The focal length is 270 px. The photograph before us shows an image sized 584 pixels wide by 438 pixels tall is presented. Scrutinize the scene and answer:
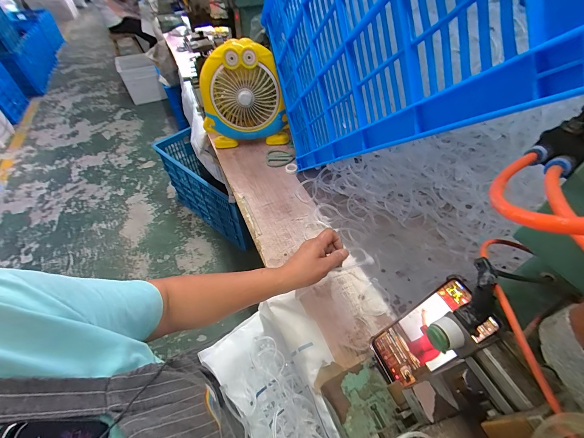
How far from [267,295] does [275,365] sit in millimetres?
217

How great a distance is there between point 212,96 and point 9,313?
0.70 metres

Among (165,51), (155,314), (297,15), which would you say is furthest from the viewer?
(165,51)

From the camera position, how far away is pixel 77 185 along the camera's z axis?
6.021 ft

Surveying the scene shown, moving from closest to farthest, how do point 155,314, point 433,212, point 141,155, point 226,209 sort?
point 155,314, point 433,212, point 226,209, point 141,155

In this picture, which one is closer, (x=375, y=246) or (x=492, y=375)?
(x=492, y=375)

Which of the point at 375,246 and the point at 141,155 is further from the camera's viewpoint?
the point at 141,155

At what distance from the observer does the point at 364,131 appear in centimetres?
37.7

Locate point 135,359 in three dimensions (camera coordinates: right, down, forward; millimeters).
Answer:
(-144, 129, 243)

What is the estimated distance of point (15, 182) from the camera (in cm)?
188.2

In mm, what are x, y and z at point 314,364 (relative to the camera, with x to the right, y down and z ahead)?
(37, 235, 427)

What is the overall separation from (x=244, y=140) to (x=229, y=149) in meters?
0.06

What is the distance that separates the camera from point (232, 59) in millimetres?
682

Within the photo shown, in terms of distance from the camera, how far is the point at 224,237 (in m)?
1.55

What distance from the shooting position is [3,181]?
1893mm

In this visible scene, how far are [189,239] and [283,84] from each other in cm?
113.2

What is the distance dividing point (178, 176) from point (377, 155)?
124.2 centimetres

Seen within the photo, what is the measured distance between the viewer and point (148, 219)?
5.382 feet

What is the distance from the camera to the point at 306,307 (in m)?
0.49

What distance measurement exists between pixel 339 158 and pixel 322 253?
0.538 feet

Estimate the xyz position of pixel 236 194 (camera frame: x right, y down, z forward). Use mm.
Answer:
(-147, -66, 703)

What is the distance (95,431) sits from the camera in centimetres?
18.9

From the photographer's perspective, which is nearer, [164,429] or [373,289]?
[164,429]
